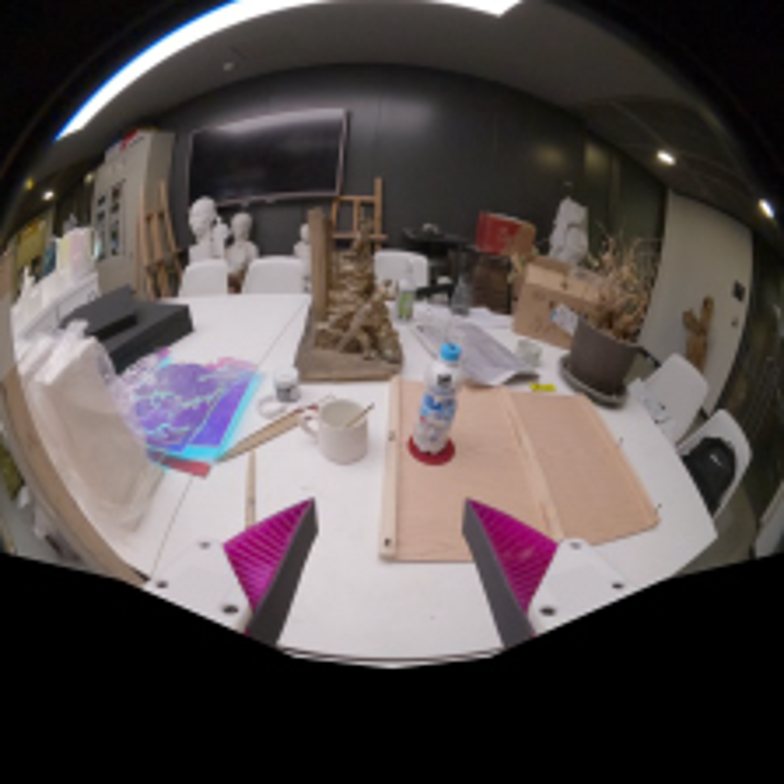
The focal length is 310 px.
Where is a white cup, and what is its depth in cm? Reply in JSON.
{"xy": [341, 446], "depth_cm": 49.7}
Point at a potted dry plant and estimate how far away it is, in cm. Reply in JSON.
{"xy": [624, 274], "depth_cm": 69.2}
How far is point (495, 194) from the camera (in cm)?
219.3
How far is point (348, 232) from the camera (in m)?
2.37
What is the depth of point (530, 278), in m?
1.00
